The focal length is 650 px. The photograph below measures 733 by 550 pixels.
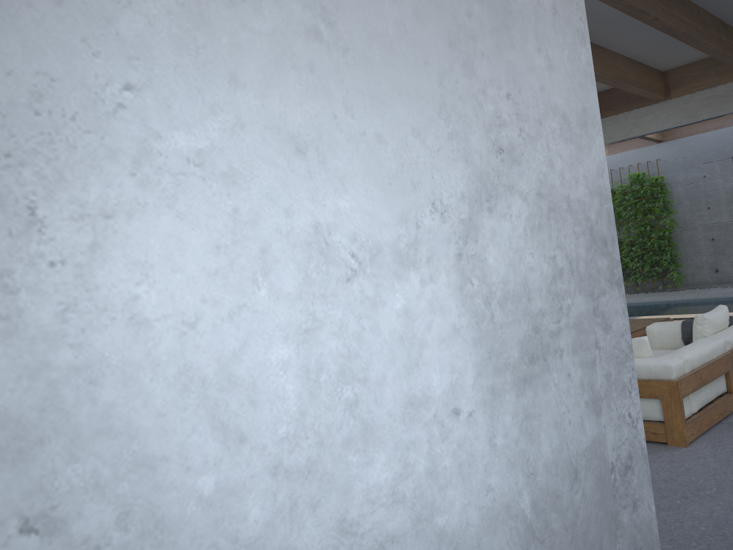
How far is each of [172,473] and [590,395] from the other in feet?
3.71

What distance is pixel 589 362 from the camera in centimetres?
167

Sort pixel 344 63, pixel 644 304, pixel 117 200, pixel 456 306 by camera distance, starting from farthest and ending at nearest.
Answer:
pixel 644 304 > pixel 456 306 > pixel 344 63 > pixel 117 200

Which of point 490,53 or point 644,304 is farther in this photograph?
point 644,304

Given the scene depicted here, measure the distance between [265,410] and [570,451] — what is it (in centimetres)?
88

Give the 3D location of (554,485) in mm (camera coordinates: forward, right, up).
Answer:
(1516, 438, -491)

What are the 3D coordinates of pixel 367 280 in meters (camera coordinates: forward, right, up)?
(1.18, 0.00, -0.01)

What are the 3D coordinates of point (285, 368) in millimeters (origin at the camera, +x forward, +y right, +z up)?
(1044, -130, -149)

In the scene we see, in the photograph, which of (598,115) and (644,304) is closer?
(598,115)

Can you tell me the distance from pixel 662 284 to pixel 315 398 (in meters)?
14.2

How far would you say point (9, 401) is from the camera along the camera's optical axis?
0.78 m

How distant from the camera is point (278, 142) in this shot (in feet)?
3.53

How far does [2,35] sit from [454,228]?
863mm

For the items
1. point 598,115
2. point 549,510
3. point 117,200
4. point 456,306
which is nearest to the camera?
point 117,200

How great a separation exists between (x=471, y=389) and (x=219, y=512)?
60 cm

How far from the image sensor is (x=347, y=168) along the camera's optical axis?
3.84ft

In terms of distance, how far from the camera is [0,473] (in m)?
0.76

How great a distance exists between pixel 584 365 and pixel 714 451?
2850 millimetres

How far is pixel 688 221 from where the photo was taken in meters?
13.2

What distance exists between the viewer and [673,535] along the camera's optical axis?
9.60 ft

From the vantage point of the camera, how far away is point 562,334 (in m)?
1.60

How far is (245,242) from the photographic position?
1.02 m
